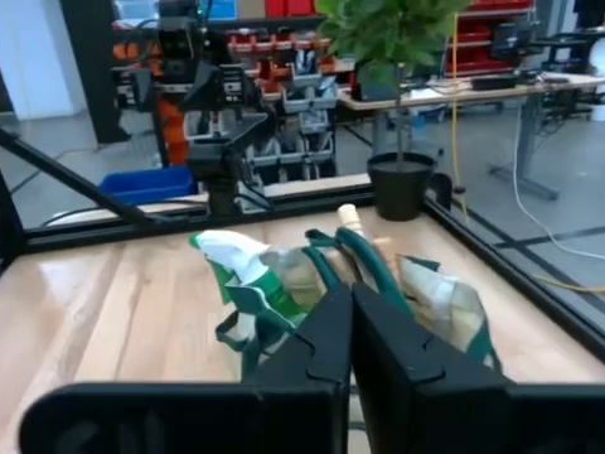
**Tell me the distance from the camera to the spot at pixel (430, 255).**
Roughly 61.0 cm.

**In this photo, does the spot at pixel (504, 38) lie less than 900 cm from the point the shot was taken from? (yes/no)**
Yes.

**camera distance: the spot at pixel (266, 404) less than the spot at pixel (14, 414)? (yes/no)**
Yes.

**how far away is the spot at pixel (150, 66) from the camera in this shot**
Roughly 56.9 cm.

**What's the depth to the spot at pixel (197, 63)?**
Roughly 56.1 cm.

